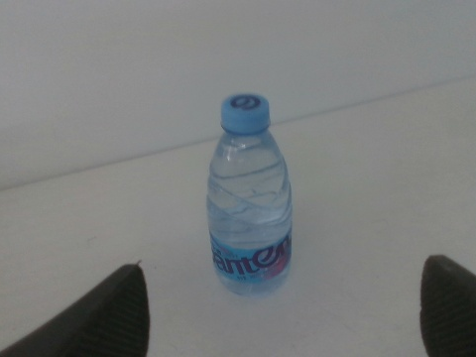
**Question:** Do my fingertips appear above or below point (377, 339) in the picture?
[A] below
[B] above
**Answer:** [B]

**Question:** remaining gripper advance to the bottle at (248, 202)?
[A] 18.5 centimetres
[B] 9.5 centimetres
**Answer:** [A]

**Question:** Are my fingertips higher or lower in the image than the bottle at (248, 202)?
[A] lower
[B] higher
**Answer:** [A]

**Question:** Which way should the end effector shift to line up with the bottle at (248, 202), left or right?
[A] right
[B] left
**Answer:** [B]

